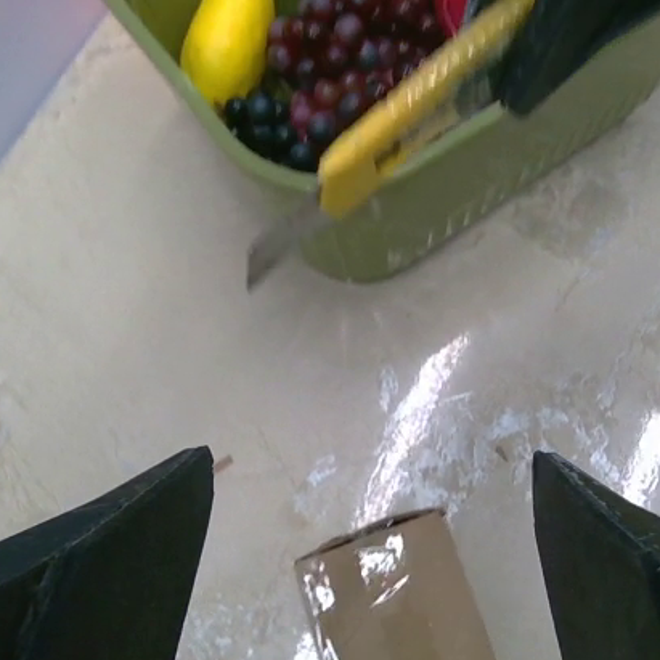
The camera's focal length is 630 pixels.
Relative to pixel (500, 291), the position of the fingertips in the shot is lower.
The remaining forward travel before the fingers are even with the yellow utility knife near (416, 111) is 7.4 centimetres.
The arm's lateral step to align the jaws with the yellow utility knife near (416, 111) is 1.2 centimetres right.
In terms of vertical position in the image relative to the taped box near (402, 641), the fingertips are further up.
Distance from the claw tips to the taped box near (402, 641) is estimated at 11.0 centimetres.
